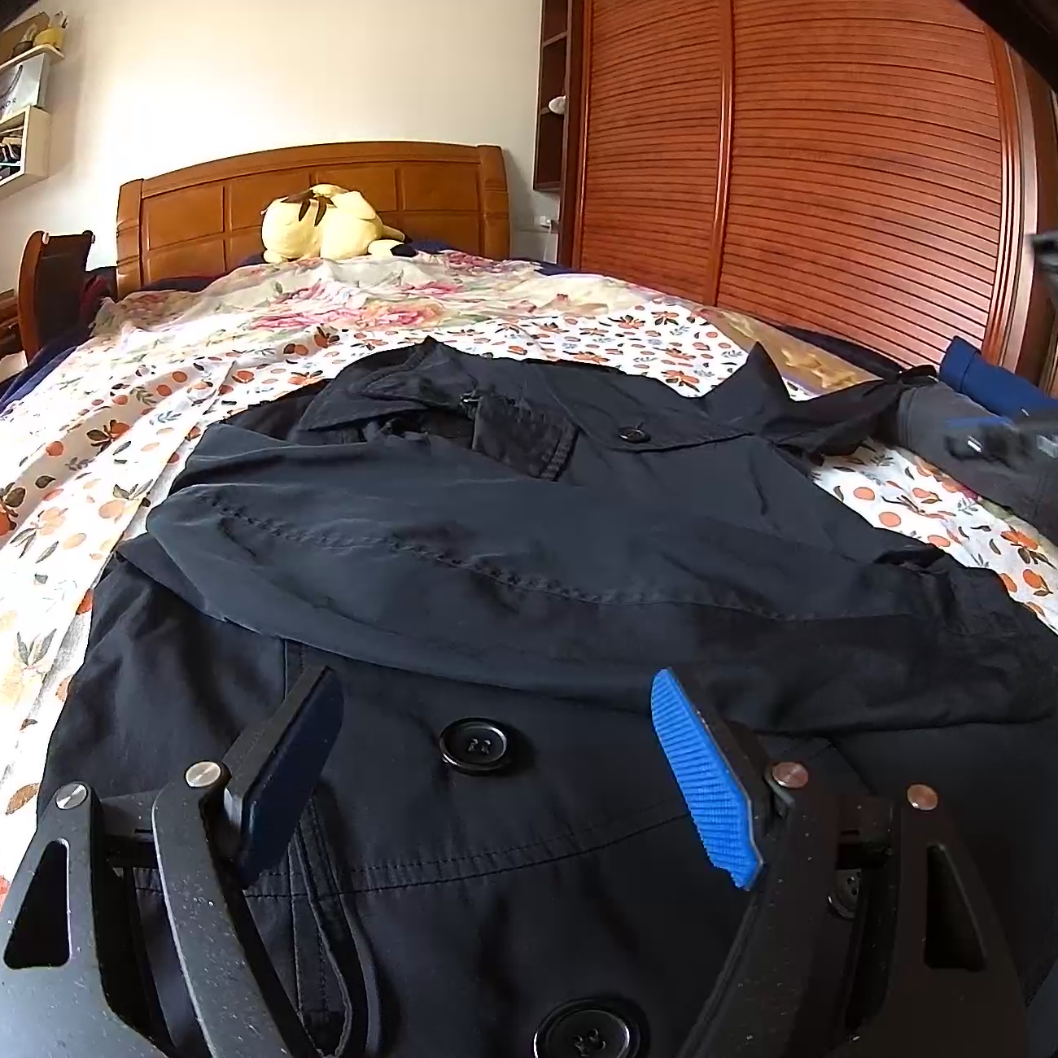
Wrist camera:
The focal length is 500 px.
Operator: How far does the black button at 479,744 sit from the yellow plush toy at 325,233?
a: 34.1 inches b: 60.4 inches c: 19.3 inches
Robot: b
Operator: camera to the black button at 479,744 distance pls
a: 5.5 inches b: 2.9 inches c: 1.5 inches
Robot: a
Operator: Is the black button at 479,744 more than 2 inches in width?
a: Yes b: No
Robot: b
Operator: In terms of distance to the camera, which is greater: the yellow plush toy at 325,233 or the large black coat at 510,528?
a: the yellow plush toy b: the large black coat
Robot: a
